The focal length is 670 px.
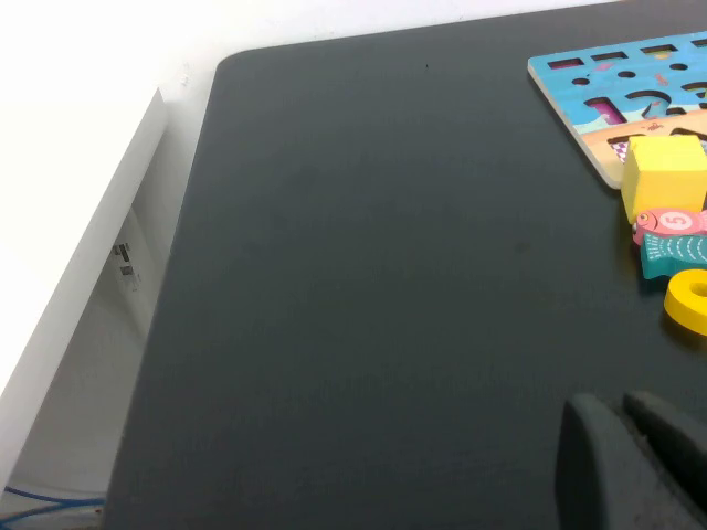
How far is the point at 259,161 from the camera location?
0.449 meters

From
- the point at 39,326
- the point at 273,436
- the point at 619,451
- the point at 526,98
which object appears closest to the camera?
the point at 619,451

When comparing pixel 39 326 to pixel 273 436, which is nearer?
pixel 273 436

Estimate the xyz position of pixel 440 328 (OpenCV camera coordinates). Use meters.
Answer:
(0.039, 0.026, 0.310)

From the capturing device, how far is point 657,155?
1.157 feet

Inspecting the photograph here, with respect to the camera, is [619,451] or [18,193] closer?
[619,451]

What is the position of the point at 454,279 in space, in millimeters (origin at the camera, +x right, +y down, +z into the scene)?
(49, 4, 336)

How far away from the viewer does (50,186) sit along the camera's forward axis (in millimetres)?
491

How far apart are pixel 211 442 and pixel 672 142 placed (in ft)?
0.914

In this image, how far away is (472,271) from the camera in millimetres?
339

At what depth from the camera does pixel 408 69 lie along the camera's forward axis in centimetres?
54.0

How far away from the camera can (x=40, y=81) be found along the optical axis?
0.620 m

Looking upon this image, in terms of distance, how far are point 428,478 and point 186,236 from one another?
0.211 m

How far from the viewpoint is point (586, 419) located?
0.102 metres

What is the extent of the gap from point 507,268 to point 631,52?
10.61 inches

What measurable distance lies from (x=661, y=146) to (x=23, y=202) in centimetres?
41.2

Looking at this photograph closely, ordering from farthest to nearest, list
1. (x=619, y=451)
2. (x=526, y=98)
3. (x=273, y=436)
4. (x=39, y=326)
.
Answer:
(x=526, y=98) → (x=39, y=326) → (x=273, y=436) → (x=619, y=451)

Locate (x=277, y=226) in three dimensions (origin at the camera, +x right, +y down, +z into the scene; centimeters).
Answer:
(-4.5, -2.6, 38.7)

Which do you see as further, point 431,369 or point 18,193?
point 18,193

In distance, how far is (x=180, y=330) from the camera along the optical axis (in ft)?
1.080

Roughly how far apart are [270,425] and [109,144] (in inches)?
13.53

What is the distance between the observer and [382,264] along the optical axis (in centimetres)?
35.1

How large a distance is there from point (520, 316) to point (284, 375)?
0.367ft
